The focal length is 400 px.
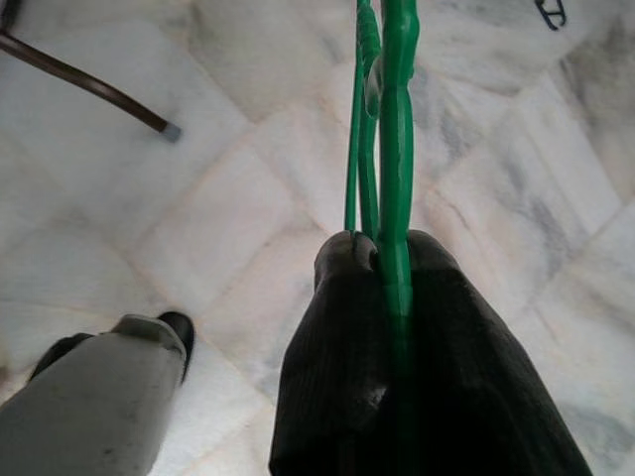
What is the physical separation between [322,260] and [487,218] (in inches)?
28.40

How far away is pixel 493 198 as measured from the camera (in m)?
0.738

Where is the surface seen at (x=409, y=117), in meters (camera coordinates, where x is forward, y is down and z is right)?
(0.068, -0.020, 0.015)

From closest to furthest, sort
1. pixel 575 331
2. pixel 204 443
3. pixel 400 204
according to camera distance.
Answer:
1. pixel 400 204
2. pixel 204 443
3. pixel 575 331

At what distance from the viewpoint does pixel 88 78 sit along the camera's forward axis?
50.1 cm

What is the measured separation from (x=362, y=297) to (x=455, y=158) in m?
0.727

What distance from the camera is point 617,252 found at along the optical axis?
2.609 feet

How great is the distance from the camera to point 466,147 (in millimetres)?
742

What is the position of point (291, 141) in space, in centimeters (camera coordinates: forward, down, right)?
(66.1, -15.6, -4.6)

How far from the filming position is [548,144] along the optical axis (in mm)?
794

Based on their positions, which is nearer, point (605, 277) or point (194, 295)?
point (194, 295)

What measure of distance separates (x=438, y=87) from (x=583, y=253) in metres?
0.428

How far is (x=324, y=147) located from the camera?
26.45 inches

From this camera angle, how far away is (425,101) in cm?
73.8

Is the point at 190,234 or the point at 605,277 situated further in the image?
the point at 605,277

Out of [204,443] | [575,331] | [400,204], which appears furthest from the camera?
[575,331]

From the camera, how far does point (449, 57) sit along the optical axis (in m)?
0.776

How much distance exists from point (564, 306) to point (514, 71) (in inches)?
18.61

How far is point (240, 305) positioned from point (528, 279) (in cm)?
51.9

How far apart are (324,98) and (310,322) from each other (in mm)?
671

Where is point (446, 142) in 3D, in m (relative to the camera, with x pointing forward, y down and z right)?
(0.733, -0.171, 0.235)

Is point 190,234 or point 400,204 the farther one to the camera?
point 190,234

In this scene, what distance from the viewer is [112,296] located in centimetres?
57.3
